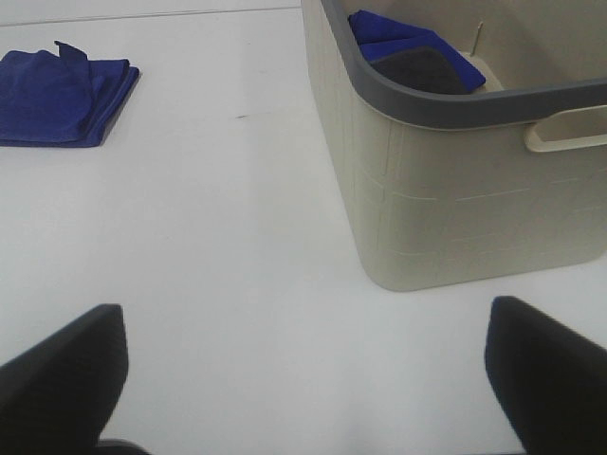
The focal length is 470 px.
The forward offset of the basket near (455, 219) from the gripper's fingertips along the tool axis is 19 centimetres.
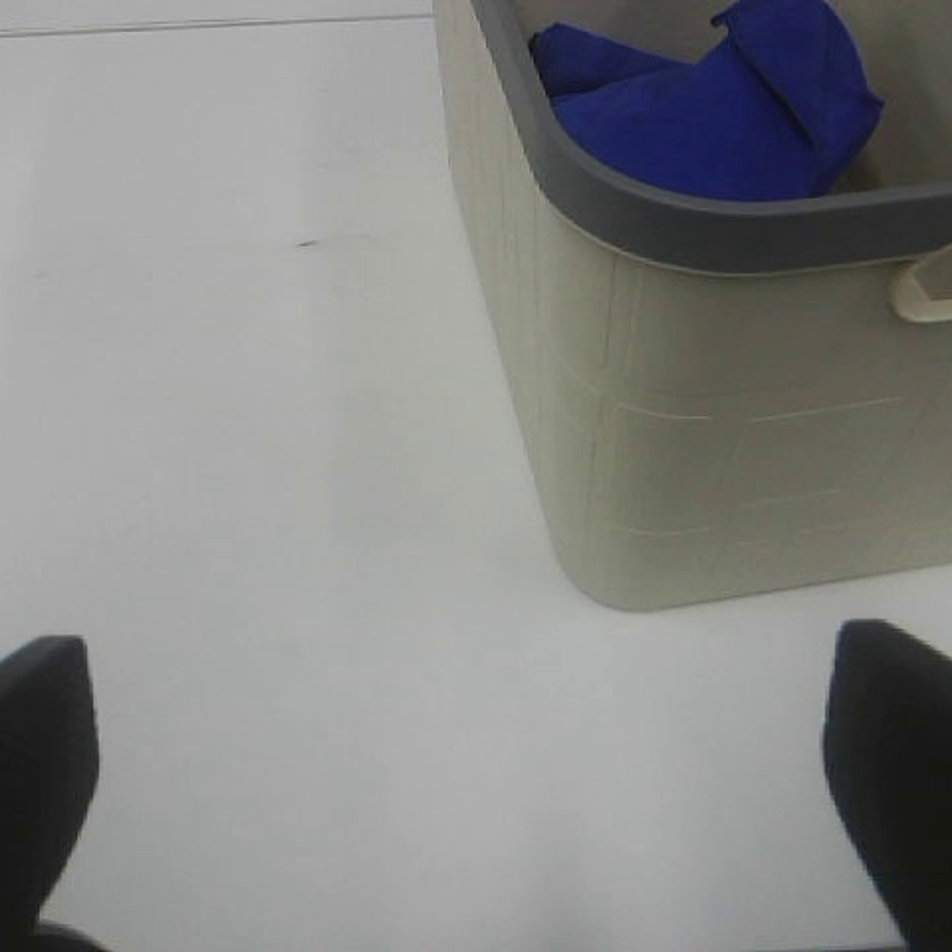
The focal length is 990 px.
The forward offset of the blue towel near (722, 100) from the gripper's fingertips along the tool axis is 36 centimetres.
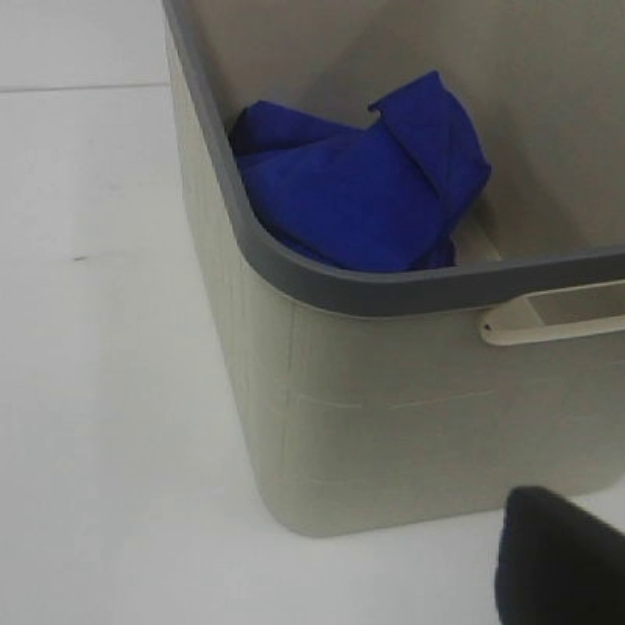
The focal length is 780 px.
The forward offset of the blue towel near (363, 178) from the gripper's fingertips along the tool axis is 39 centimetres.
